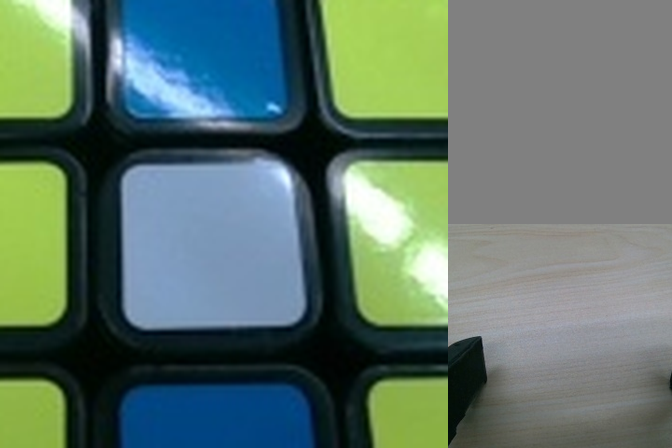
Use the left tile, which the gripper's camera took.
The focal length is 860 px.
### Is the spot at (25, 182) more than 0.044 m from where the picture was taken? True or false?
true

